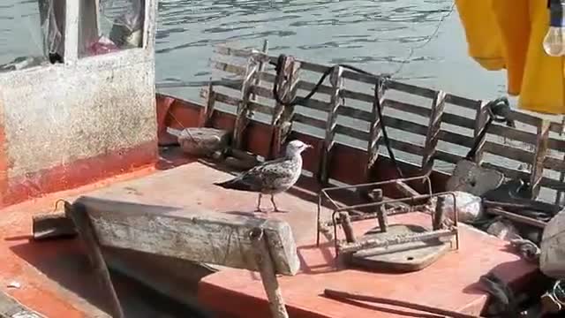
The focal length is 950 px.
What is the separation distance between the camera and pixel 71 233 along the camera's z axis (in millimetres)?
6055

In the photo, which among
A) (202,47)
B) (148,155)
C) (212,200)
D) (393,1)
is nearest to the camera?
(212,200)

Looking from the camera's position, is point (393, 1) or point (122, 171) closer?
point (122, 171)

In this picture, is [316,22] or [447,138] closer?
[447,138]

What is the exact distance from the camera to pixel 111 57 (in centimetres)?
673

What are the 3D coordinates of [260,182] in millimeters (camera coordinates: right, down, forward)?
(-136, 147, 5988)

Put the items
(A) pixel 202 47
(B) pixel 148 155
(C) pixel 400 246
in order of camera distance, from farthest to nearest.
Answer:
1. (A) pixel 202 47
2. (B) pixel 148 155
3. (C) pixel 400 246

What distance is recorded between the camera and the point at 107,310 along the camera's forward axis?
5230 millimetres

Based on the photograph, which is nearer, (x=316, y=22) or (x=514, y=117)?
(x=514, y=117)

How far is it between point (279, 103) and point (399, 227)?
2.70m

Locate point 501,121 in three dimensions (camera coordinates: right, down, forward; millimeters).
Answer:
(1485, -254, 6438)

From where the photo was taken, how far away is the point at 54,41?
6.46m

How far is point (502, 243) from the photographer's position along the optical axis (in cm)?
515

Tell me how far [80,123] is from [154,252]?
132 inches

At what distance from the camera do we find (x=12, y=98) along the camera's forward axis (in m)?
6.23

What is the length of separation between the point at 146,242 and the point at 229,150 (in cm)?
435

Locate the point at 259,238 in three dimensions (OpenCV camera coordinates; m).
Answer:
(-0.08, 0.26, 3.17)

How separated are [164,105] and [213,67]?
0.64 meters

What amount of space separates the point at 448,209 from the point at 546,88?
9.48 feet

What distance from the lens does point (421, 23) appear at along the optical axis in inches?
723

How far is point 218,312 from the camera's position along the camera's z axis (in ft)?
15.7

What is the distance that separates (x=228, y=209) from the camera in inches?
235

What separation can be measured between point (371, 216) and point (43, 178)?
241cm
